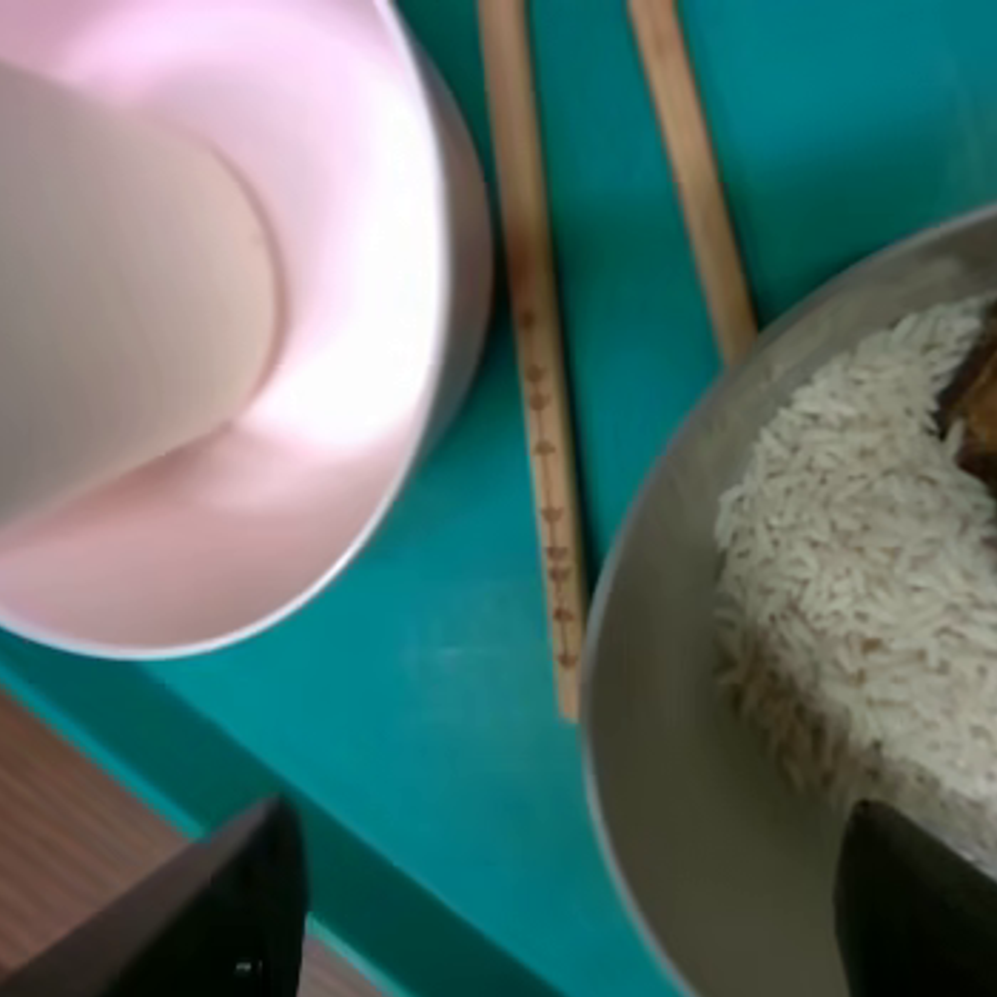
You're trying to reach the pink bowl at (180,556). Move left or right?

Left.

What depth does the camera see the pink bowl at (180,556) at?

About 0.157 metres.

